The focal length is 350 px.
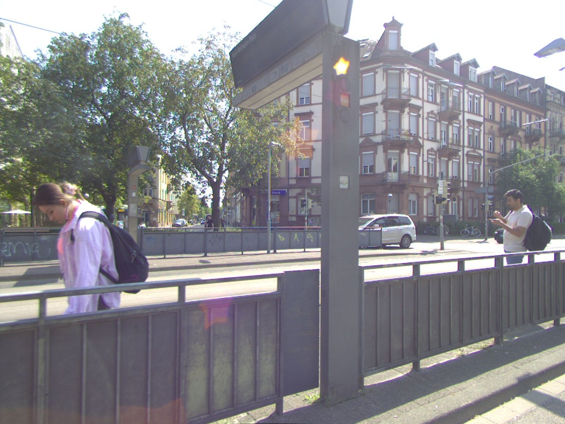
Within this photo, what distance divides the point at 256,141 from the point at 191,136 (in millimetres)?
4021

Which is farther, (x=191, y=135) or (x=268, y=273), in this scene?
(x=191, y=135)

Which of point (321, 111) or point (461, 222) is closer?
point (321, 111)

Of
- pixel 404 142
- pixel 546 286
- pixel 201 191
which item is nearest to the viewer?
pixel 546 286

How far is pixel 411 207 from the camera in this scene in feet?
113

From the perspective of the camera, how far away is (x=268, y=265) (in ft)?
34.0

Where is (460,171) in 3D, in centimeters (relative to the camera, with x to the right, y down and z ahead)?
(1913, -418, 3803)

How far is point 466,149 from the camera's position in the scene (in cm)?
3853

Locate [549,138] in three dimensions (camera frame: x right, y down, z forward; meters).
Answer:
(36.17, -9.54, 48.16)

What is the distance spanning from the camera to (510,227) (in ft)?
17.3

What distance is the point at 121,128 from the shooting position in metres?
19.5

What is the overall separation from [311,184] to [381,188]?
701 centimetres

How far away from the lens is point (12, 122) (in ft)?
51.6

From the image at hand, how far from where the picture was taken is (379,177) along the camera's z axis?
32.6m

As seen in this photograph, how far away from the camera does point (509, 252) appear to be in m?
5.28

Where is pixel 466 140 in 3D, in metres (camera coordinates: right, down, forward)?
(20.43, -7.67, 39.27)

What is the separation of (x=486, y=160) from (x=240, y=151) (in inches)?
1279

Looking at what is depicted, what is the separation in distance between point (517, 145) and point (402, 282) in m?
46.7

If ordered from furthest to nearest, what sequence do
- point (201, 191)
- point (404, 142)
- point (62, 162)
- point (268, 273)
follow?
point (404, 142) > point (201, 191) > point (62, 162) > point (268, 273)

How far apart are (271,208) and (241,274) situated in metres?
28.0

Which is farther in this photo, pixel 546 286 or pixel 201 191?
pixel 201 191

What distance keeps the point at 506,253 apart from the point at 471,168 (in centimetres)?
3831

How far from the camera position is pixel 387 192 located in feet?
96.1
